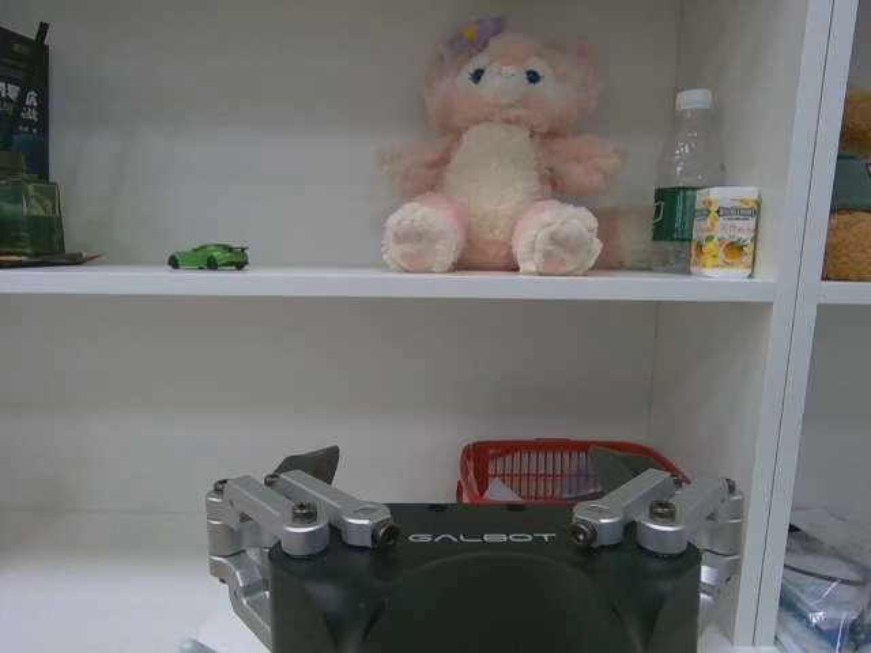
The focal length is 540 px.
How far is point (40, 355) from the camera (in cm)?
70.1
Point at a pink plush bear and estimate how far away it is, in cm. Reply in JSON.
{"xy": [506, 98], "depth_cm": 53.5}
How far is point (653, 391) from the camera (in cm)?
69.7
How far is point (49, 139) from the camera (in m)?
0.65
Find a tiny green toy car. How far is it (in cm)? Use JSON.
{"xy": [212, 255], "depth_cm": 49.8}
